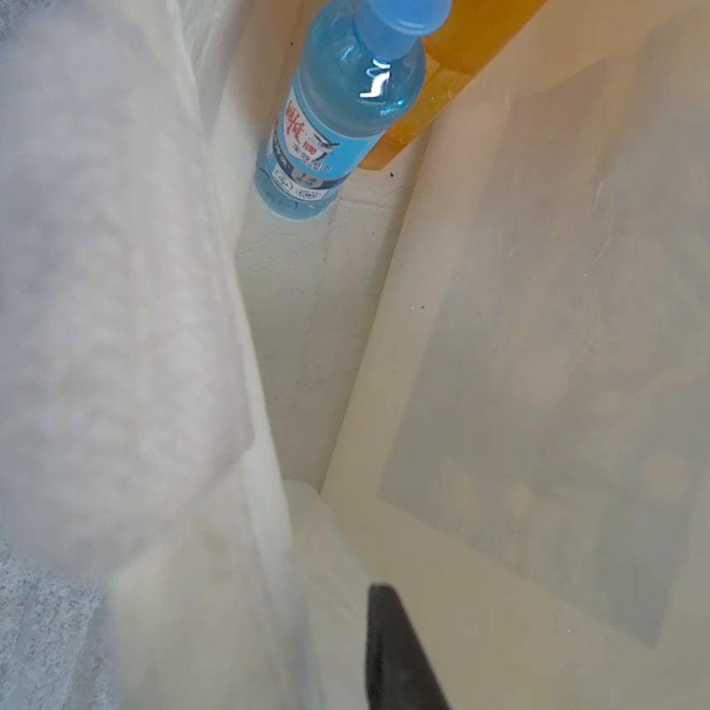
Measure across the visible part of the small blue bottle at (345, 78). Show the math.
Physical size ≈ 4.6 cm
Edges: (301, 61), (411, 104)
Size in the image = √((411 - 301)² + (104 - 61)²) = 118 px
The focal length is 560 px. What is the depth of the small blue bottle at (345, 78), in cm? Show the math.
Distance = focal length × physical size / size in the image = 560 × 4.6 / 118 = 21.8 cm
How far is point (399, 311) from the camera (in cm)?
32.5
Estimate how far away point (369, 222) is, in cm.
34.4
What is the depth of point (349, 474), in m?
0.305
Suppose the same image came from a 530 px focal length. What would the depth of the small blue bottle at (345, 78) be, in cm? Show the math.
Distance = focal length × physical size / size in the image = 530 × 4.6 / 118 = 20.7 cm
